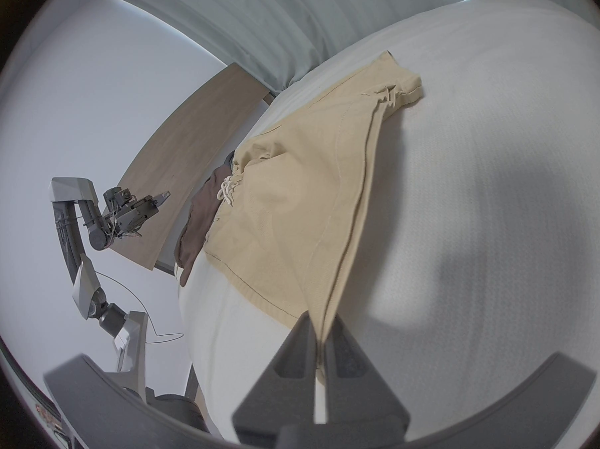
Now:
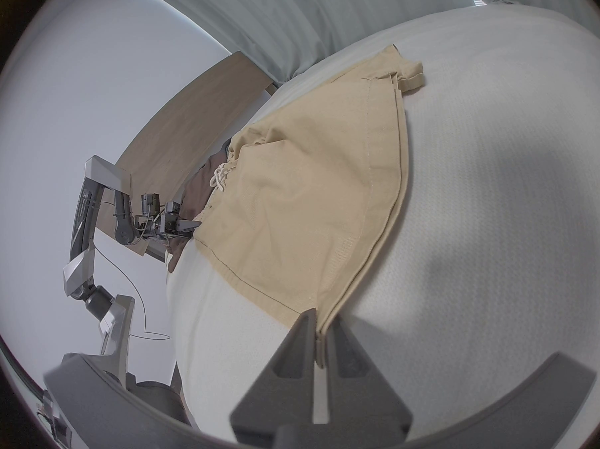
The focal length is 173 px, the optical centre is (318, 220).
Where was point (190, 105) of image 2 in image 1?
[191, 120]
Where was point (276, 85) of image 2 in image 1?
[273, 94]
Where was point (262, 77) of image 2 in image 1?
[259, 87]
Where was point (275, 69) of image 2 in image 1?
[271, 79]
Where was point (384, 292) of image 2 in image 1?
[394, 300]
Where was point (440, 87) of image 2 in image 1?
[437, 98]
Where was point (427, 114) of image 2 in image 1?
[426, 127]
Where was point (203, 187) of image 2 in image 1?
[211, 201]
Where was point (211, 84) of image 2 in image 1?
[209, 97]
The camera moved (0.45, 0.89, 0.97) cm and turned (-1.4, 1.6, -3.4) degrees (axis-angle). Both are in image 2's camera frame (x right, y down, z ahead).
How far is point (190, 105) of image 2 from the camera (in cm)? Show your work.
Same point in image 1: (191, 120)
Lens distortion: too large to triangulate
Depth ≈ 77.9 cm
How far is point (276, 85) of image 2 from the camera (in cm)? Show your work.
Same point in image 1: (273, 94)
Lens distortion: too large to triangulate
Depth ≈ 115.3 cm
